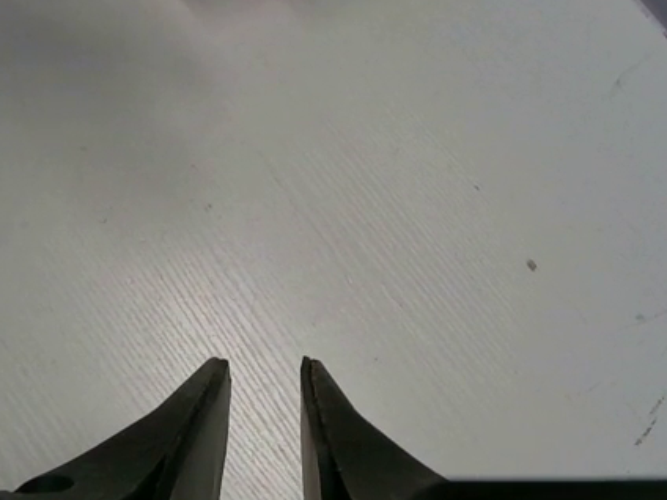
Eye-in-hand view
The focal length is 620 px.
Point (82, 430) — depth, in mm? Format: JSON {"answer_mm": 264}
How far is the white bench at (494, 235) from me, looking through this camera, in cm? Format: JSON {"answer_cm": 36.7}
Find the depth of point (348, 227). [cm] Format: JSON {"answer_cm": 34.2}
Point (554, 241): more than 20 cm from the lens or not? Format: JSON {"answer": true}
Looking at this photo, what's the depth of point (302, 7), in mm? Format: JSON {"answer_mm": 391}
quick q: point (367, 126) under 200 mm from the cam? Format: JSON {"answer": false}
